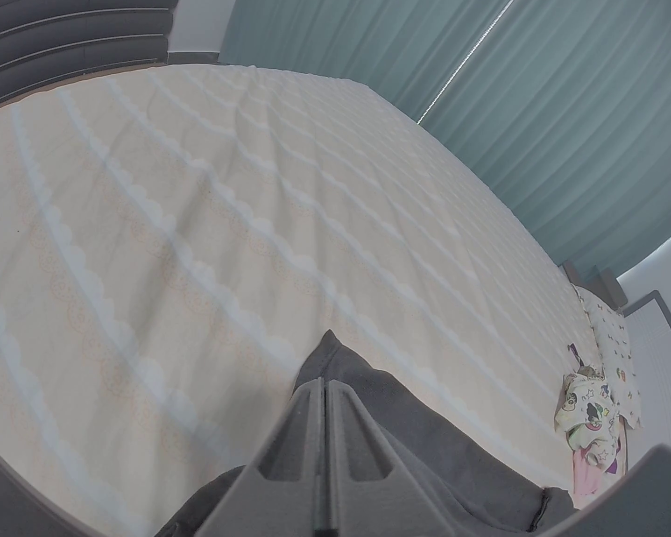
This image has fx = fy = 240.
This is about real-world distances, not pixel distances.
As the crow flies, the spot at pixel <371, 237> to the spot at pixel <417, 383> is 18 cm.
The depth at the spot at pixel <417, 383> is 22 cm.
Of the two, the spot at pixel <348, 326> and the spot at pixel <250, 360>, the one nearest the camera is the spot at pixel <250, 360>.
The distance from the spot at pixel <475, 168> to the spot at pixel <248, 428> is 158 cm.
Going straight from the spot at pixel <489, 207> to the spot at pixel <348, 326> covers 82 cm.
Of the spot at pixel <475, 168> and the spot at pixel <489, 207>, the one sitting further away is the spot at pixel <475, 168>.
